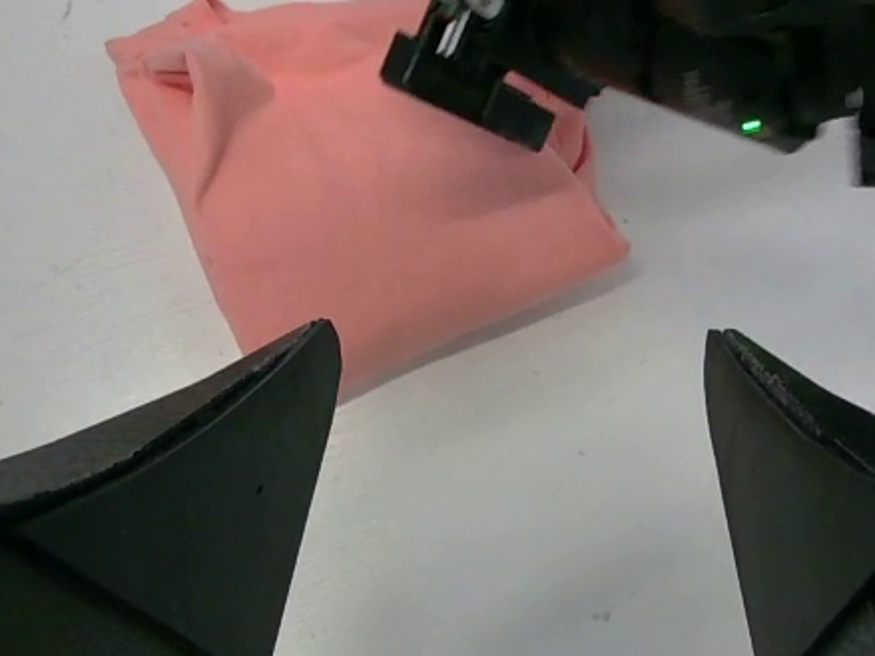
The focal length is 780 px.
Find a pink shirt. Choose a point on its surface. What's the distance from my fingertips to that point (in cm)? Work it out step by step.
Where the fingertips would meet: pixel (518, 341), depth ≈ 14.9 cm
Pink shirt: pixel (353, 204), depth ≈ 40.5 cm
Ahead = object depth - fingertip depth = 40.5 - 14.9 = 25.6 cm
Right of the fingertips ≈ -9.5 cm
Down from the fingertips ≈ -4.1 cm
Distance = √(ahead² + right² + down²) = √(25.6² + (-9.5)² + (-4.1)²) = 27.6 cm
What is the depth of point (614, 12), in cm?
25.8
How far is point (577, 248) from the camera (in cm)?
43.7
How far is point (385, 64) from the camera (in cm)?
29.4
